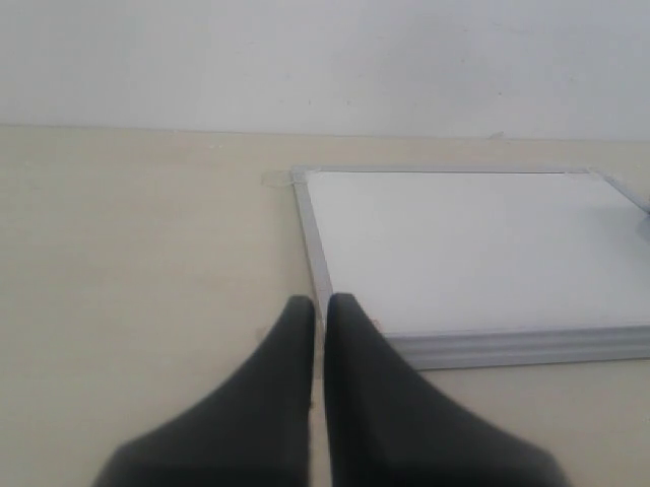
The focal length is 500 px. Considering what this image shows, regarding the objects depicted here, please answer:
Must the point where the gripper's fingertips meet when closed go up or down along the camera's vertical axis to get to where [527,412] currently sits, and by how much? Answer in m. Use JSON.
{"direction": "down", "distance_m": 0.090}

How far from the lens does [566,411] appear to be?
323 millimetres

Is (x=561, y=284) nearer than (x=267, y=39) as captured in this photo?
Yes

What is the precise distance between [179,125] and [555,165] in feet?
1.61

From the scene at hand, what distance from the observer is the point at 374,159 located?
0.64 meters

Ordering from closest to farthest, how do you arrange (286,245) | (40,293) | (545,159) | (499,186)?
(40,293) → (286,245) → (499,186) → (545,159)

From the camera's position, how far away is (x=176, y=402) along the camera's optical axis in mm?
317

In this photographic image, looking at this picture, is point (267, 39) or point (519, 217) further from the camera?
point (267, 39)

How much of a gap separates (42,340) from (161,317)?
8.0cm

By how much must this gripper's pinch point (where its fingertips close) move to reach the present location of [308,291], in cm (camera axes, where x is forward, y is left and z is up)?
(23.6, 1.2, -1.9)

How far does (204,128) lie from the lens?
2.211 ft

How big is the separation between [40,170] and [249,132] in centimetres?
25.6

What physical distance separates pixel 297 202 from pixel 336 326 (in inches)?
16.65

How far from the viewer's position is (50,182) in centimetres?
52.2

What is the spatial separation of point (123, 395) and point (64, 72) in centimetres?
44.8

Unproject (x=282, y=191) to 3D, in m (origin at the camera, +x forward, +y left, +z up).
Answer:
(0.544, 0.044, 0.032)

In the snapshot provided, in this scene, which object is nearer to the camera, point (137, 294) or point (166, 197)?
point (137, 294)

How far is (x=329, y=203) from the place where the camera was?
518 millimetres

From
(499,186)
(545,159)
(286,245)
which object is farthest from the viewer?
(545,159)

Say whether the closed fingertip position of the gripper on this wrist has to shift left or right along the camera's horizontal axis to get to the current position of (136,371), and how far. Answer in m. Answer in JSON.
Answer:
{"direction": "left", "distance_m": 0.126}

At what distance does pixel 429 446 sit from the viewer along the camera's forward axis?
5.7cm

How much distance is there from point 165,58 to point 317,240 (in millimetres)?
330

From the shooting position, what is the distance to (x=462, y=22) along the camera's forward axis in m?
0.63

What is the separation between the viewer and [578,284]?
428 millimetres

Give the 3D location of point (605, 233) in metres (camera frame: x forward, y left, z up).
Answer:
(0.497, -0.278, -0.013)

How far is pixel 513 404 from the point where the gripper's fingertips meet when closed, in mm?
254

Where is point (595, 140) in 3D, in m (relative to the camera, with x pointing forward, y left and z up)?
(0.757, -0.408, 0.121)
